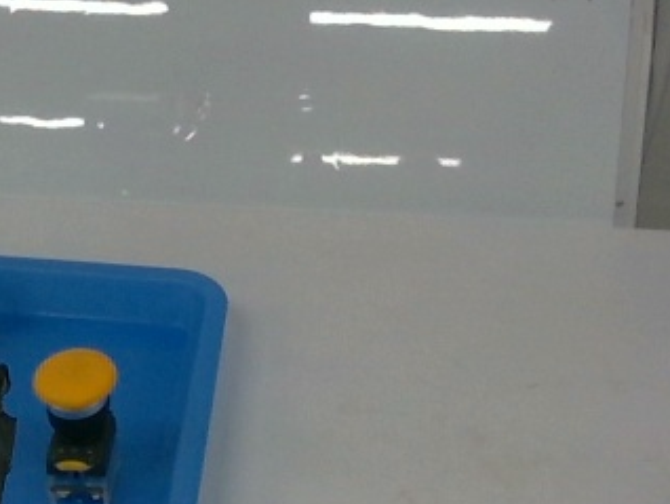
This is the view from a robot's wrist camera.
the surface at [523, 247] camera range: 0.676 m
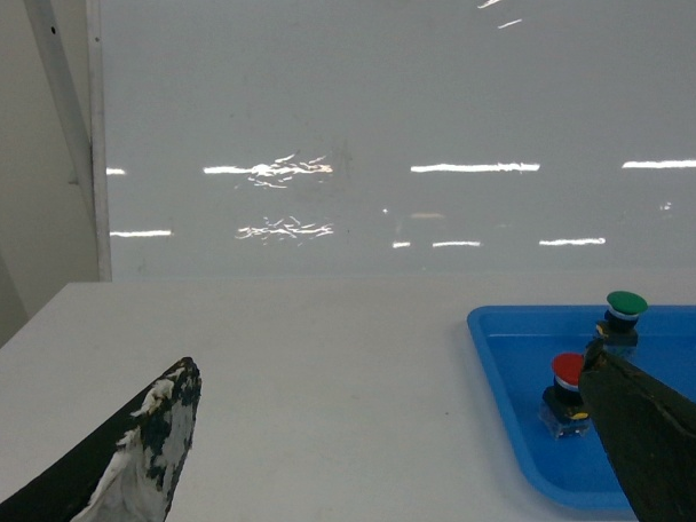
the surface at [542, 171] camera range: 0.690 m
